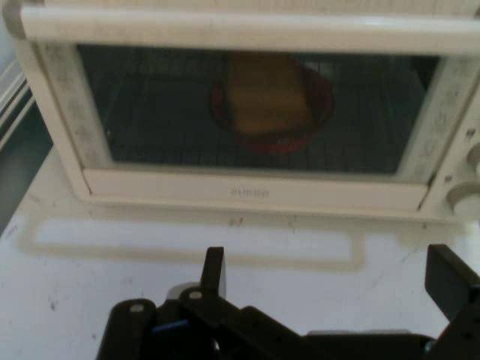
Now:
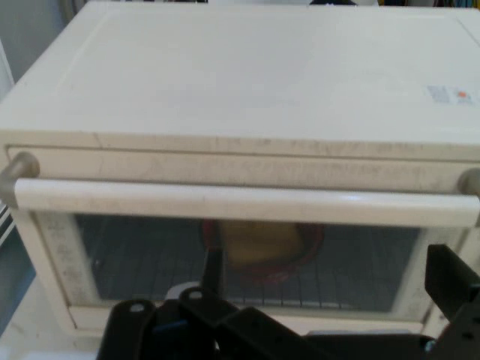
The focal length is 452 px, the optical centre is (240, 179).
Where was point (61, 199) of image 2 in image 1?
[67, 26]
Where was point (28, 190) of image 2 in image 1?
[34, 17]
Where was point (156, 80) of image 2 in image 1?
out of view
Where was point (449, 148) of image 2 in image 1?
out of view
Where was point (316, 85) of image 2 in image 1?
out of view
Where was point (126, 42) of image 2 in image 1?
out of view
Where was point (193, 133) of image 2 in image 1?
out of view
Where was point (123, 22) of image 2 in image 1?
out of view
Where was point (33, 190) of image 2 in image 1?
[39, 17]
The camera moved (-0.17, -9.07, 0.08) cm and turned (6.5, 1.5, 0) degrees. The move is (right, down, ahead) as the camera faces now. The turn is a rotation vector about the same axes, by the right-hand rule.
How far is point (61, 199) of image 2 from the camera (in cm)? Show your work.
In image 1: (67, 26)
Lens distortion: small
With the camera's turn undone = (67, 26) rotated by (-6.5, -1.5, 0) degrees = (59, 80)
Shift in y = 80 − 199 = -119 px
Pixels from centre = 80 − 179 = -99 px
Depth = (focal length × move down − pixels from centre × move ahead) / shift = (452 × (-9.07) − (-99) × 0.08) / (-119) = (-4099.64 − (-7.92)) / (-119) = -4091.72 / (-119) = 34.4 cm
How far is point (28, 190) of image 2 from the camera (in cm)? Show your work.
In image 1: (34, 17)
Lens distortion: small
With the camera's turn undone = (34, 17) rotated by (-6.5, -1.5, 0) degrees = (27, 71)
Shift in y = 71 − 190 = -119 px
Pixels from centre = 71 − 179 = -108 px
Depth = (focal length × move down − pixels from centre × move ahead) / shift = (452 × (-9.07) − (-108) × 0.08) / (-119) = (-4099.64 − (-8.64)) / (-119) = -4091 / (-119) = 34.4 cm
